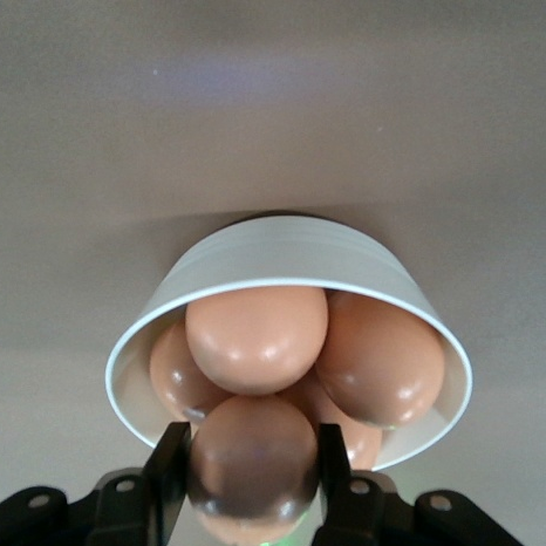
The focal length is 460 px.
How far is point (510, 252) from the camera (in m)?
0.162
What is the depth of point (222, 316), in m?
0.118
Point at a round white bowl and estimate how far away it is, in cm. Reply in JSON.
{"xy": [169, 294], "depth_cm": 12.3}
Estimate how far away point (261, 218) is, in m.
0.152
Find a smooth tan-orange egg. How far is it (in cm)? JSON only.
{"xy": [251, 468], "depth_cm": 11.9}
